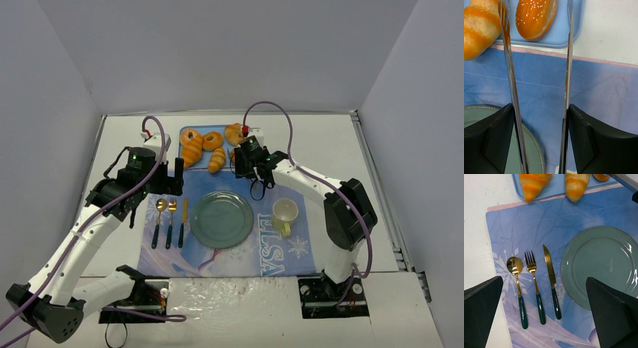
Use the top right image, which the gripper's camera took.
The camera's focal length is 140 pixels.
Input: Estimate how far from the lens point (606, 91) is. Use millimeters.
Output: Roughly 236 millimeters.
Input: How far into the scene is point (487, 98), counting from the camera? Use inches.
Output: Maybe 9.4 inches.
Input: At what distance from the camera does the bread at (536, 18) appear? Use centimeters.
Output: Somewhere near 18.6 centimeters.
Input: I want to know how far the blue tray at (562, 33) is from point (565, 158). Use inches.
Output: It's about 7.0 inches.
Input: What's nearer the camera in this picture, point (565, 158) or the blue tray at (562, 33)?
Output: Point (565, 158) is nearer.
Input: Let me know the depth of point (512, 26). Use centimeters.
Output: About 22.6 centimeters.
